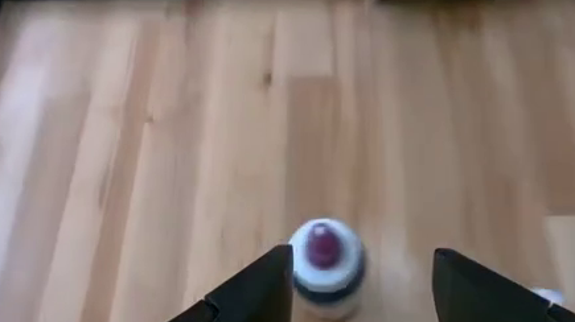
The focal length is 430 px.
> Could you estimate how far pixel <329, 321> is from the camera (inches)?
Its depth is about 9.4 in.
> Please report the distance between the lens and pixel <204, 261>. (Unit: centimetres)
It's 26.6 cm away.
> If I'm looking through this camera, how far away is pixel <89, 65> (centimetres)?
It's about 35.3 cm away.
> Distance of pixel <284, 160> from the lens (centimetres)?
Its depth is about 29.1 cm.
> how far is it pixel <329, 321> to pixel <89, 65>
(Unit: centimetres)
I get 26.7 cm.
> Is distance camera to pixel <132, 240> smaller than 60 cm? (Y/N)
Y
